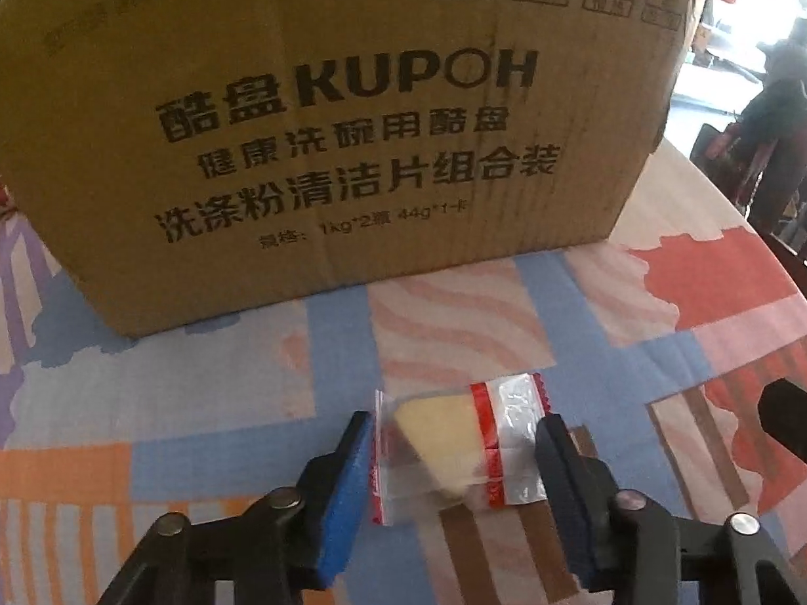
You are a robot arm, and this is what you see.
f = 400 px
Operator: is a 10 millimetres opening between the fingers wide enough for the pale snack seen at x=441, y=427? Return a boolean.
Robot: False
Operator: With the pale snack as reference, answer right or left: where is the cardboard box seen at x=262, y=90 in the image?
Robot: Left
Operator: What is the depth of the pale snack relative to the cardboard box seen at x=262, y=90, as seen from the camera: farther or closer?
Robot: Farther
Operator: For the pale snack to reach the cardboard box seen at x=262, y=90, which vertical direction in the image does it need to move?
Robot: Up
